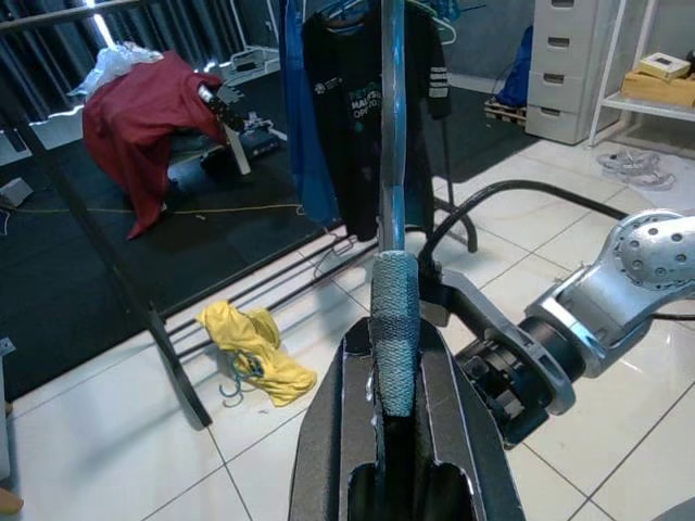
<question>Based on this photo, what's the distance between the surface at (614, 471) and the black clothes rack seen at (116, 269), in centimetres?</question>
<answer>roughly 100.9 cm</answer>
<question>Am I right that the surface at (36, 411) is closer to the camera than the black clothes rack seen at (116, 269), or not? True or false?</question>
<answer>false</answer>
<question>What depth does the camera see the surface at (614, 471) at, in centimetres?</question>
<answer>roughly 79.0 cm</answer>
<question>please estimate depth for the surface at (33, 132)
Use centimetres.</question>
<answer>roughly 69.3 cm</answer>
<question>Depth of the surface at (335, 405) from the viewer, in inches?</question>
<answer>roughly 3.0 in</answer>
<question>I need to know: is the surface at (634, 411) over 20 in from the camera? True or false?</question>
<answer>true</answer>
